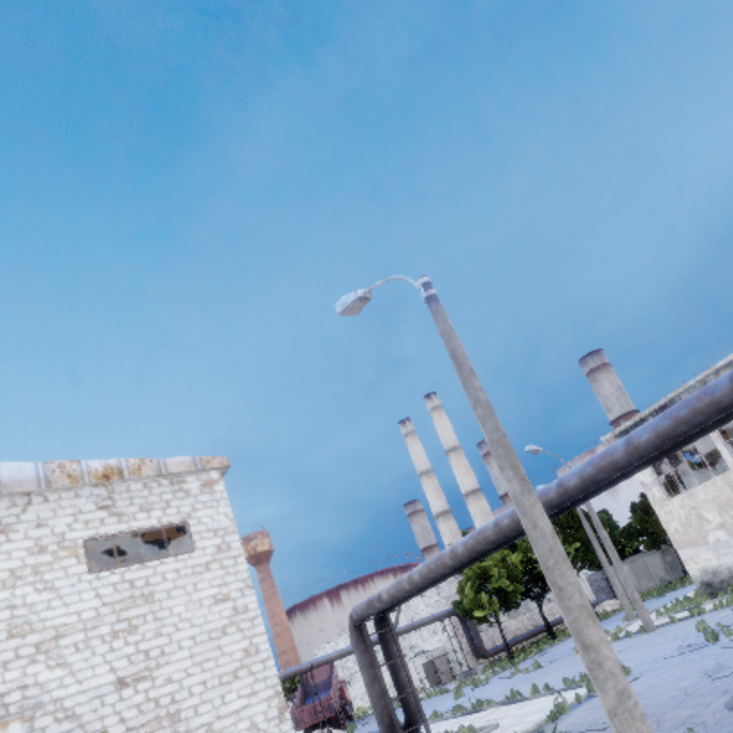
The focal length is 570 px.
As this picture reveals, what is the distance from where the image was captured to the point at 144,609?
16.1 m

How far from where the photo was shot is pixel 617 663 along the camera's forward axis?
7.09 m

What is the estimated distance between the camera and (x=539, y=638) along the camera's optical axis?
142 ft

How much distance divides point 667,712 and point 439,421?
6368 cm

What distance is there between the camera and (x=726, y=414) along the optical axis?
9.68 metres

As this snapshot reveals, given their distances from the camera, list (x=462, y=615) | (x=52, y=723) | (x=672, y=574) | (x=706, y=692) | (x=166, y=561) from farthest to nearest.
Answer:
1. (x=672, y=574)
2. (x=462, y=615)
3. (x=166, y=561)
4. (x=52, y=723)
5. (x=706, y=692)

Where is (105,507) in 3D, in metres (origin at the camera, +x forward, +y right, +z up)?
(17.37, -7.56, -4.27)

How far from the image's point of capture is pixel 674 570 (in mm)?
47491

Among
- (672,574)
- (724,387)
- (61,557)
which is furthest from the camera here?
(672,574)

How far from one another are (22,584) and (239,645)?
5.87 metres

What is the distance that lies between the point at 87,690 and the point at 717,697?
15035 mm

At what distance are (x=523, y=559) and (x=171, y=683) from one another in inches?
1292

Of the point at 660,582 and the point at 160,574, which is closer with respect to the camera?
the point at 160,574

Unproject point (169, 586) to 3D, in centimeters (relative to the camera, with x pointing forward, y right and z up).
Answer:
(1676, -565, -651)

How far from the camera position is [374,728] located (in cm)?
3437

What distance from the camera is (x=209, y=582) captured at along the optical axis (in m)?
17.3

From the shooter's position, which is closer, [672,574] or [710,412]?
[710,412]

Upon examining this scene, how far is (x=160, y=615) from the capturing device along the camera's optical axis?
1620 cm

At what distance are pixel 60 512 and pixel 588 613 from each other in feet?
49.1

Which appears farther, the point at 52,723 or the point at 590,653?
the point at 52,723

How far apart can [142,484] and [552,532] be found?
1408 centimetres

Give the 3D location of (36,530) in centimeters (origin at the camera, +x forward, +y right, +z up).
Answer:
(1625, -888, -461)

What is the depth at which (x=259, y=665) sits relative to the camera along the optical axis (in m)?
16.4
